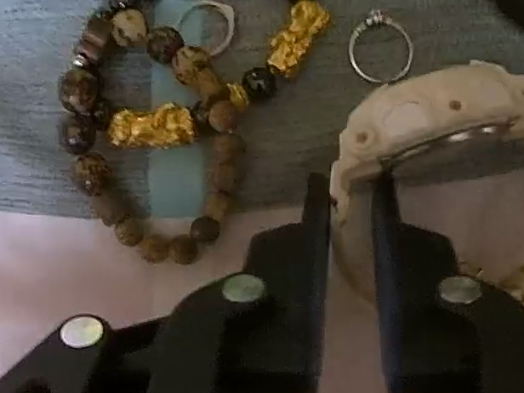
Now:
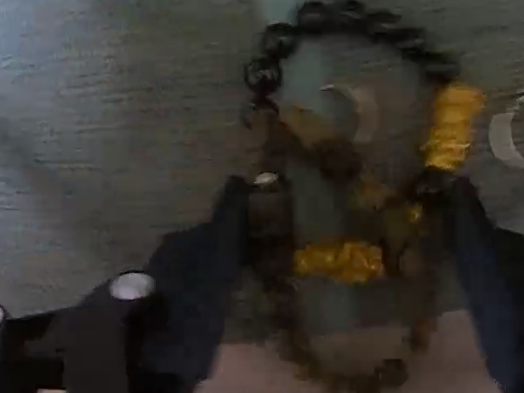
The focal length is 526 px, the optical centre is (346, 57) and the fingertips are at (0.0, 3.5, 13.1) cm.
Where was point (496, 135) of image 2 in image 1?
[341, 54]
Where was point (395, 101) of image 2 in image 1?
[257, 19]
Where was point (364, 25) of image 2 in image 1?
out of view
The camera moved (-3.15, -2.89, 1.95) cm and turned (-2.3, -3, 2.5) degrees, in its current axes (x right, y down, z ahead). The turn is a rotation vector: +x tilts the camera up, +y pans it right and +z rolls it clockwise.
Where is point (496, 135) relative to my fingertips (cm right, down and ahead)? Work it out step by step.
In image 1: (341, 54)
Lens distortion: small
With the camera's turn undone = (341, 54) rotated by (2.3, 3, -2.5) degrees = (368, 32)
Shift in x = 368 − 496 = -128 px
Pixels from centre = 368 − 346 = 22 px
Depth = (focal length × move right − pixels from centre × move ahead) ÷ shift = (526 × (-3.15) − 22 × 1.95) ÷ (-128) = (-1656.9 − 42.9) ÷ (-128) = -1699.8 ÷ (-128) = 13.3 cm
Right of the camera ≈ 3.9 cm
Down from the camera ≈ 2.1 cm
Offset = (right, down, depth) − fingertips = (3.9, 2.1, 13.3) − (0.0, 3.5, 13.1) = (3.9, -1.4, 0.2) cm
Between the fingers? maybe
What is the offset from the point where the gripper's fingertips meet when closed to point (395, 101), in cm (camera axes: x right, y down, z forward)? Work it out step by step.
In image 1: (257, 19)
Lens distortion: small
With the camera's turn undone = (257, 19) rotated by (2.3, 3, -2.5) degrees = (283, 1)
Shift in x = 283 − 395 = -112 px
Pixels from centre = 283 − 346 = -63 px
Depth = (focal length × move right − pixels from centre × move ahead) ÷ shift = (526 × (-3.15) − (-63) × 1.95) ÷ (-112) = (-1656.9 − (-122.85)) ÷ (-112) = -1534.05 ÷ (-112) = 13.7 cm
Right of the camera = (x − centre x) × depth ÷ focal length = (395 − 346) × 13.7 ÷ 526 = 1.3 cm
Down from the camera = (y − centre y) × depth ÷ focal length = (101 − 57) × 13.7 ÷ 526 = 1.1 cm
Offset = (right, down, depth) − fingertips = (1.3, 1.1, 13.7) − (0.0, 3.5, 13.1) = (1.3, -2.4, 0.6) cm
Between the fingers? no
